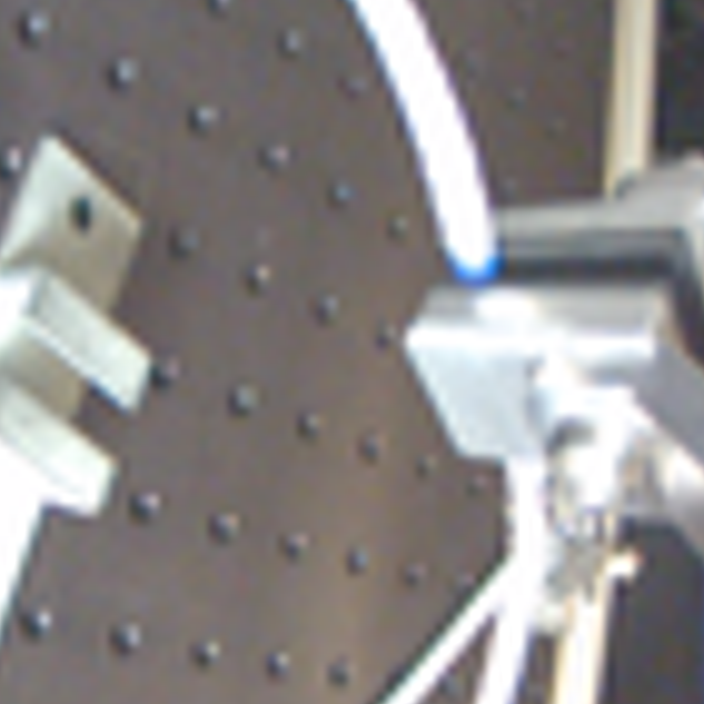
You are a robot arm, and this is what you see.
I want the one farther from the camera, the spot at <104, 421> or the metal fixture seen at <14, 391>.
The spot at <104, 421> is the more distant one.
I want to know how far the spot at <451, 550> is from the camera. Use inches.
13.0 in.
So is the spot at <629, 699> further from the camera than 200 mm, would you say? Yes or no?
yes
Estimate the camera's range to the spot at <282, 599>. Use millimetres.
280 mm from the camera.
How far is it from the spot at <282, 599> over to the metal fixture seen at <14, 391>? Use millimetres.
Just about 107 mm.
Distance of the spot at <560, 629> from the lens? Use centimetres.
37.2 cm from the camera.
